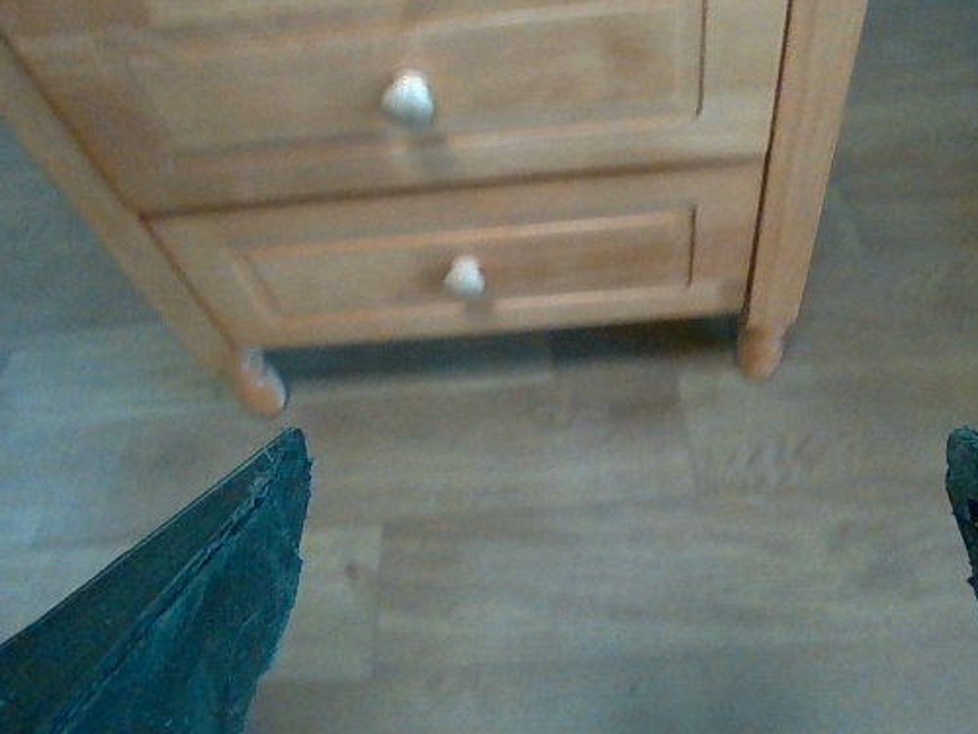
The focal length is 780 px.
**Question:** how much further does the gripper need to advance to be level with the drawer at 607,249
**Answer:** About 373 mm.

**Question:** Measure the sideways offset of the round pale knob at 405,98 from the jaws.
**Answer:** For the round pale knob at 405,98: 81 mm left.

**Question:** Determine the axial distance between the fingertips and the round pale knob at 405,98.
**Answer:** I'd say 305 mm.

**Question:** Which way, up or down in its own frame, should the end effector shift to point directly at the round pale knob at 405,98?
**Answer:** For pointing at the round pale knob at 405,98, the required vertical shift in the end effector's frame is down.

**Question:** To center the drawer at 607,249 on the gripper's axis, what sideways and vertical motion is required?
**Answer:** In the gripper frame, pointing the fingers straight at the drawer at 607,249 calls for a shift of 28 mm right and 172 mm down.

